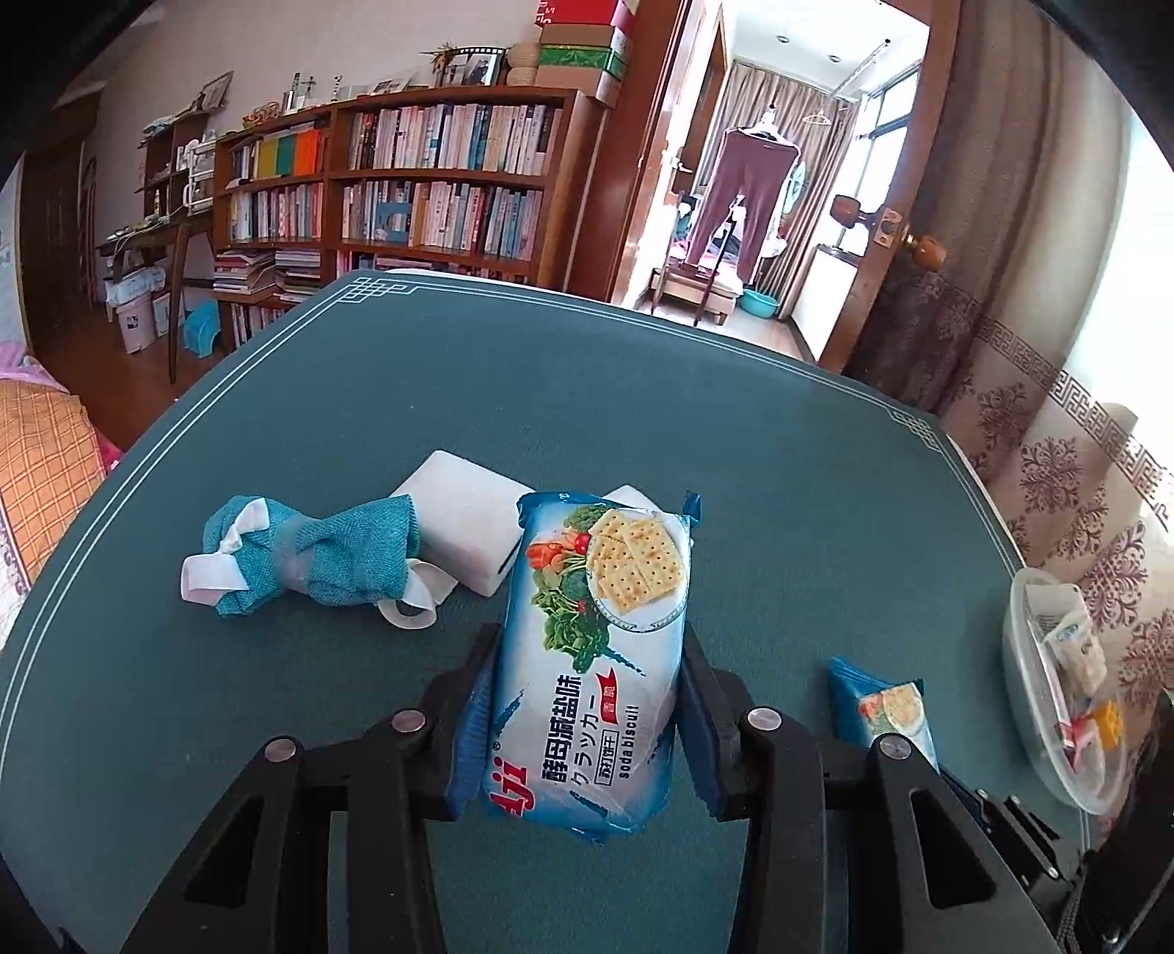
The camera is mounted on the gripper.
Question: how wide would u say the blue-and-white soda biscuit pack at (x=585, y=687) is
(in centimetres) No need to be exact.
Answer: I'd put it at 4 centimetres.

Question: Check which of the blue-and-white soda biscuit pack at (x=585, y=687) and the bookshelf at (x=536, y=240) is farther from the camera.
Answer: The farther one is the bookshelf.

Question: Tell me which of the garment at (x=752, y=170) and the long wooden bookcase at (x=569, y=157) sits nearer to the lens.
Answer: Pretty sure it's the long wooden bookcase.

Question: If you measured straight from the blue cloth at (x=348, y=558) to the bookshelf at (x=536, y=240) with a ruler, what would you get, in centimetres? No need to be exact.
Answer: Just about 113 centimetres.

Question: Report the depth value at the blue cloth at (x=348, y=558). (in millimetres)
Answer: Roughly 153 millimetres from the viewpoint.

